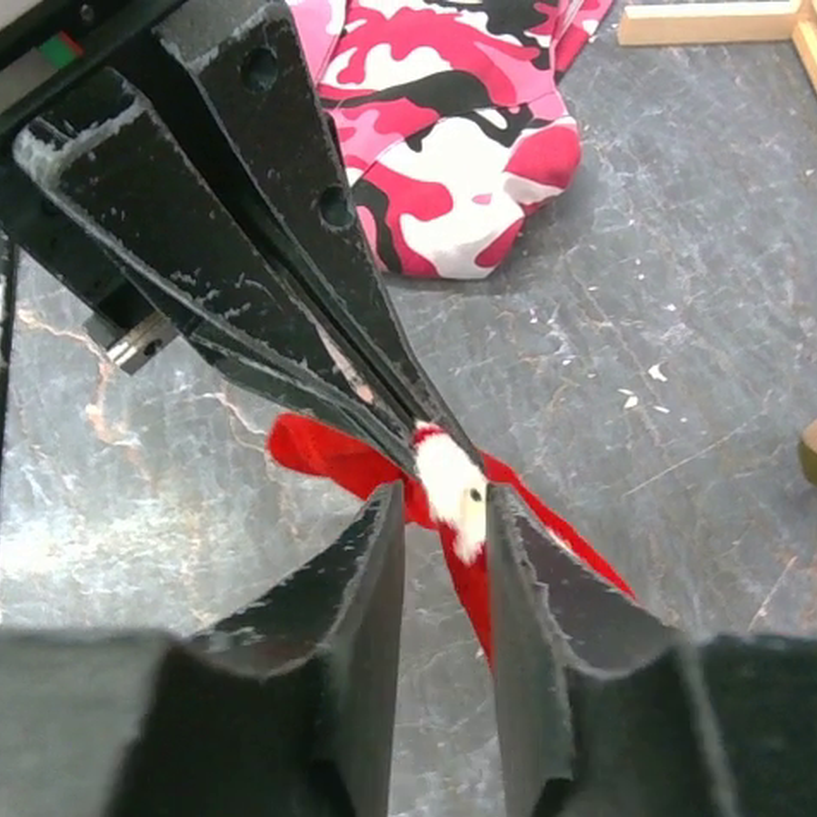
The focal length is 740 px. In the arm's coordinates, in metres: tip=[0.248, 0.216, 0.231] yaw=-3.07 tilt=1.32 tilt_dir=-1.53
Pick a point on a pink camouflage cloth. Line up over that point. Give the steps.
Pink camouflage cloth: at (438, 69)
Spot straight below the gripper: (440, 515)
Error right in the image ≈ 0.011 m
Error up in the image ≈ 0.330 m
Image right, in the arm's axes = (cos(yaw), sin(yaw)) = (cos(-3.07), sin(-3.07)) = (-0.997, -0.072)
Image up, in the arm's axes = (-sin(yaw), cos(yaw)) = (0.072, -0.997)
Move = error right · image right + error up · image up = 0.011 · (-0.997, -0.072) + 0.330 · (0.072, -0.997) = (0.013, -0.330) m
Target = tip + move = (0.248, 0.216) + (0.013, -0.330) = (0.261, -0.114) m
Length of the move = √(0.013² + (-0.330)²) = 0.330 m
Lined up before the move (within 0.02 m)? 0.330 ≥ 0.02, so no
